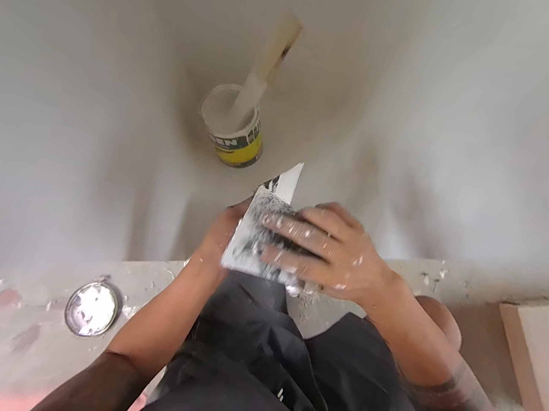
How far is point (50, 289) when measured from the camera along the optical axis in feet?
2.363

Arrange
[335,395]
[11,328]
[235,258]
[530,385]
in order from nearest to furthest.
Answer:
[235,258] → [335,395] → [530,385] → [11,328]

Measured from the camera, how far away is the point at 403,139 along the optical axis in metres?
0.538

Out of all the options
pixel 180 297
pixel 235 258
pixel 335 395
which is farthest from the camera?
pixel 335 395

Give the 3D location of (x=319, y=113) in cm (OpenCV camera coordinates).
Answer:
(14.4, -29.7, 74.3)

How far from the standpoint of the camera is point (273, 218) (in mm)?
240

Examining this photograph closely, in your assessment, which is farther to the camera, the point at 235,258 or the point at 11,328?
the point at 11,328

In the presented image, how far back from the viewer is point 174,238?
631 mm

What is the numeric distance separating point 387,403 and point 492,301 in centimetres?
56.8

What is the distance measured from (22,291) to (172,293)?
0.693 metres

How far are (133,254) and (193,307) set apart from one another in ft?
0.600

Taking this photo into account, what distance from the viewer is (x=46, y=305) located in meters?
0.705

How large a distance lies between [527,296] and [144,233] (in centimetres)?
110.4

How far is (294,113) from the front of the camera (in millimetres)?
767

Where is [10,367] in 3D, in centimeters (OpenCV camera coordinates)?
(-75.4, 46.3, 66.0)

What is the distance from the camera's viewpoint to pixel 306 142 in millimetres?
788

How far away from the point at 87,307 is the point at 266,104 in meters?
0.835

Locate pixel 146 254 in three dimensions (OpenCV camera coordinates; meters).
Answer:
(-0.279, 0.108, 0.504)

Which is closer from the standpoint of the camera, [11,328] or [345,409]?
[345,409]

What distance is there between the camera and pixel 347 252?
0.756 ft

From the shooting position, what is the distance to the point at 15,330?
0.685m

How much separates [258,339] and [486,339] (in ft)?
2.426
